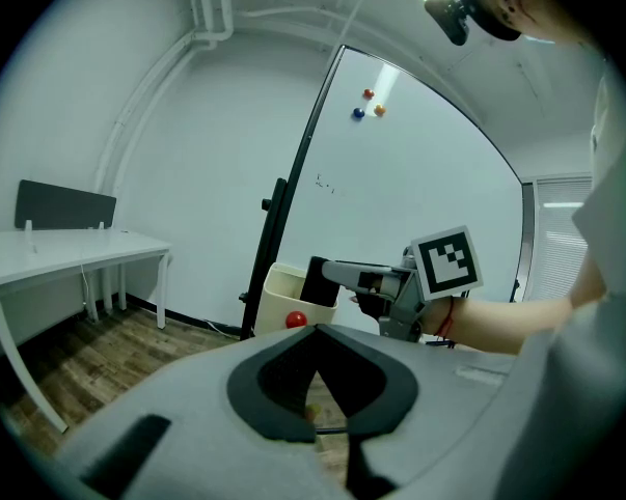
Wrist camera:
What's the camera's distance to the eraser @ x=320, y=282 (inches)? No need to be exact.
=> 9 inches from the camera.
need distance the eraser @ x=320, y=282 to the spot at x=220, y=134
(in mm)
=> That's roughly 1449 millimetres.
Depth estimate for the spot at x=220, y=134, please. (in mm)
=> Somewhere near 983 millimetres.
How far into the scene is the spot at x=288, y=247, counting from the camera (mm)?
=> Close to 316 millimetres.
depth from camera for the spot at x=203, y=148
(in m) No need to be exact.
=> It's 0.98 metres away.
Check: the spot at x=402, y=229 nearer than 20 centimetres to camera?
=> No
